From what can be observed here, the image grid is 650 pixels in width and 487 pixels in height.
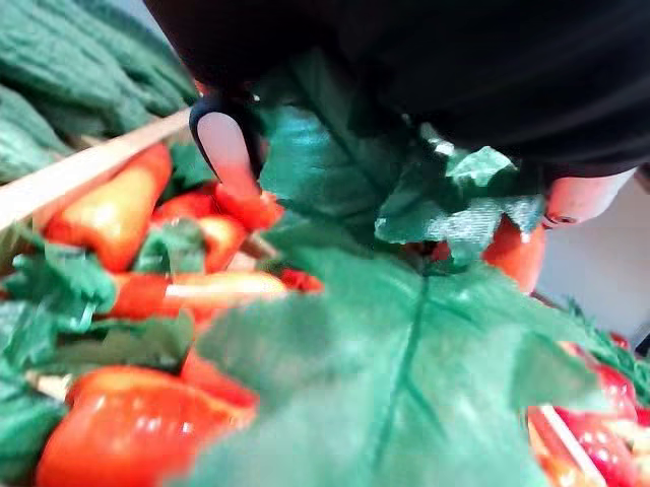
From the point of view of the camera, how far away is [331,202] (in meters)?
0.084

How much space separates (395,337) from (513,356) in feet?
0.076

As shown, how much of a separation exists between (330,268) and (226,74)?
52 mm

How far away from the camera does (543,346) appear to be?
0.063 metres

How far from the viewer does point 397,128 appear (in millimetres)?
77

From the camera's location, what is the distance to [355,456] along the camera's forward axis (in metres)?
0.061

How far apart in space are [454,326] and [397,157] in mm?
44

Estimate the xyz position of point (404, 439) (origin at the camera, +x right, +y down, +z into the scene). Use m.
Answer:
(0.012, 0.032, 0.051)

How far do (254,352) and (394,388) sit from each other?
29mm

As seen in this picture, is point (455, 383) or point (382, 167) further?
point (382, 167)

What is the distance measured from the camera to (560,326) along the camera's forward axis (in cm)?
7.0

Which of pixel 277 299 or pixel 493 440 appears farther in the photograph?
pixel 277 299

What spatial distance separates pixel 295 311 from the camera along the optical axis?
67 mm

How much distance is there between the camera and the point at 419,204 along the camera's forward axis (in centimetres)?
8.0

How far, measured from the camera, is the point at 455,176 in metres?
0.081

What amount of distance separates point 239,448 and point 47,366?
68 millimetres

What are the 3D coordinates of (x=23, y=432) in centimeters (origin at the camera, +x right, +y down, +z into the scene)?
(-6.9, 4.1, 6.6)

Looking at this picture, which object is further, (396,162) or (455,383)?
(396,162)

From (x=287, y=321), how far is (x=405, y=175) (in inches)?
1.88

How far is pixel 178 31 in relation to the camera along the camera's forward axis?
62 millimetres

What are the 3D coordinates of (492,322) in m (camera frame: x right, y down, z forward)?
(0.035, 0.016, 0.066)
